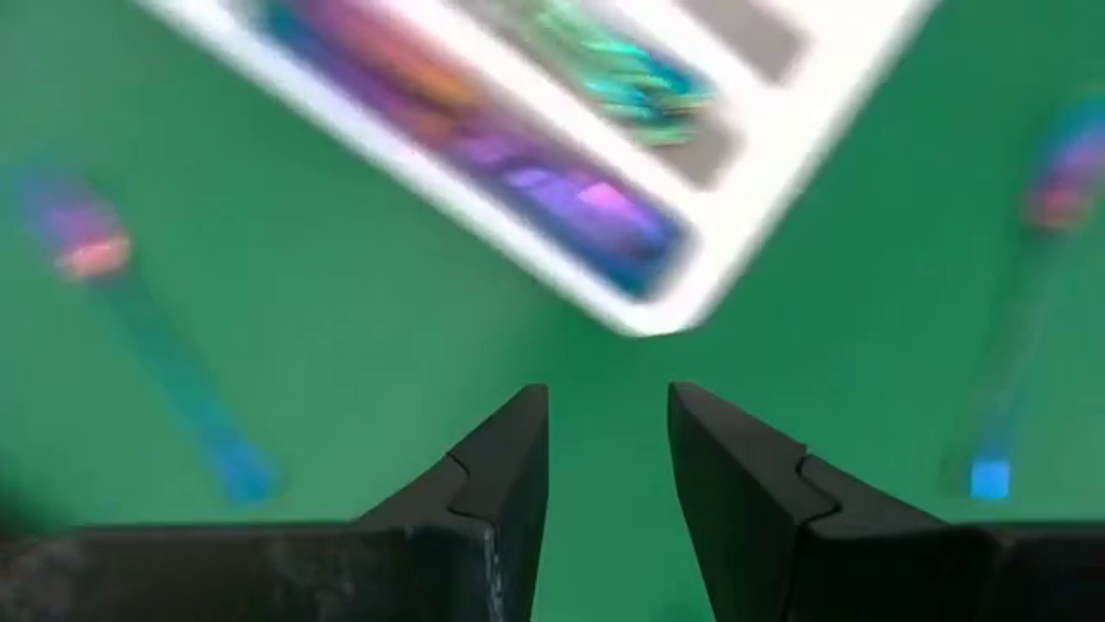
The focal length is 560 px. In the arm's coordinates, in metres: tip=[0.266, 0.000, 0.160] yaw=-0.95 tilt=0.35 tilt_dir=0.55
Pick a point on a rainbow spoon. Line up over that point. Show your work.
Rainbow spoon: at (75, 222)
Where the gripper would land: (570, 354)
Offset right in the image ≈ -0.254 m
Offset up in the image ≈ 0.068 m
Image right, in the arm's axes = (cos(yaw), sin(yaw)) = (cos(-0.95), sin(-0.95)) = (0.582, -0.813)
Image up, in the arm's axes = (-sin(yaw), cos(yaw)) = (0.813, 0.582)
Move = offset right × image right + offset up × image up = -0.254 × (0.582, -0.813) + 0.068 × (0.813, 0.582) = (-0.093, 0.246) m
Target = tip + move = (0.266, 0.000) + (-0.093, 0.246) = (0.173, 0.246) m
Length of the move = √((-0.093)² + 0.246²) = 0.263 m
Lined up before moving (within 0.02 m)? 0.263 ≥ 0.02, so no
